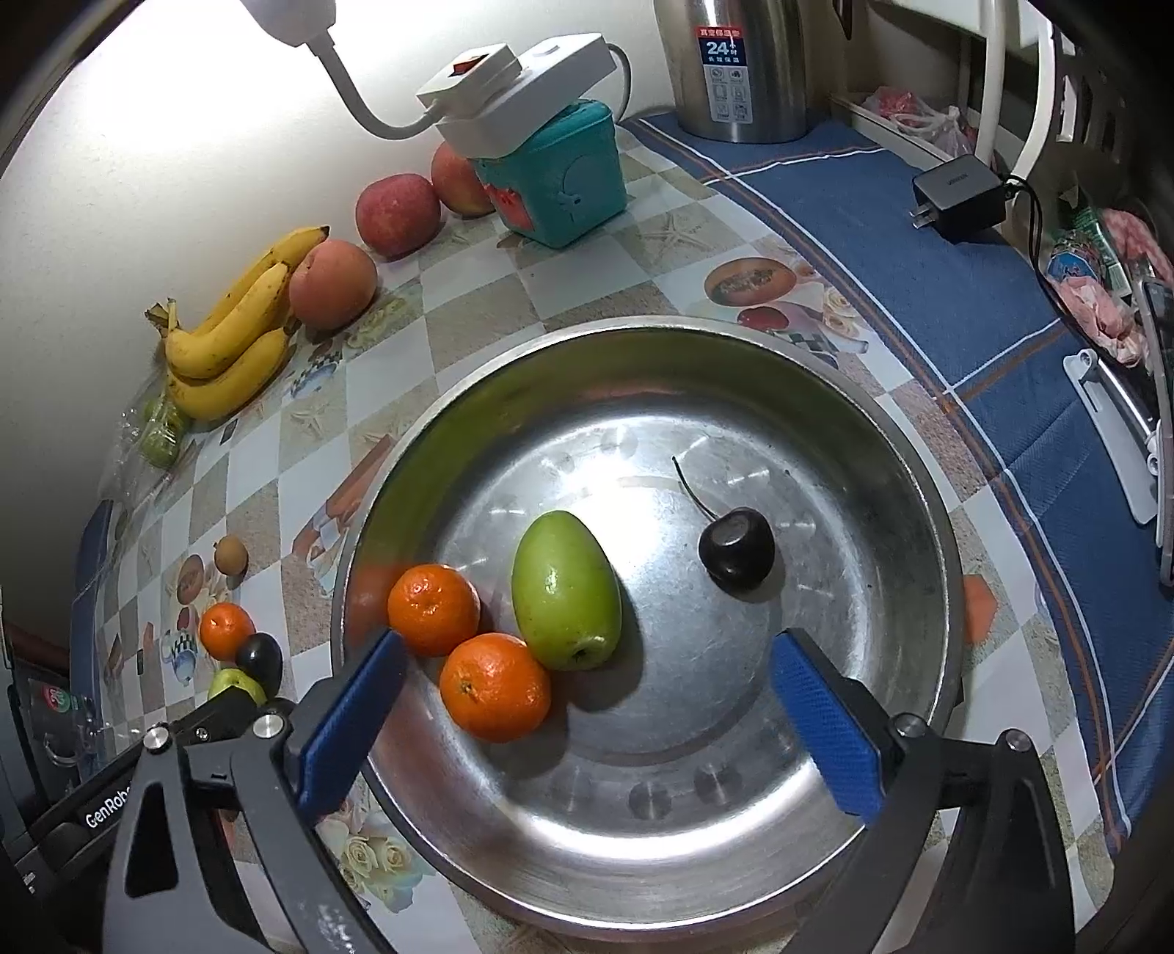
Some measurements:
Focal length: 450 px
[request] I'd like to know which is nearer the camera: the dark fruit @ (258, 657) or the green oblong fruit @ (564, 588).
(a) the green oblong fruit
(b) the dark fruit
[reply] (a) the green oblong fruit
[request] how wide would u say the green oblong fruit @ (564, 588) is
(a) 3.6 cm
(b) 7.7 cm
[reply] (a) 3.6 cm
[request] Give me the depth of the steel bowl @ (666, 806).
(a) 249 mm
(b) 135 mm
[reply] (b) 135 mm
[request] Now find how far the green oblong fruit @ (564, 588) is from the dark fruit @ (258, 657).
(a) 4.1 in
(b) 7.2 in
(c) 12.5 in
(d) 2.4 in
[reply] (b) 7.2 in
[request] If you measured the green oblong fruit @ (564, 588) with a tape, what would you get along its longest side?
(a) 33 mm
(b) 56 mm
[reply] (b) 56 mm
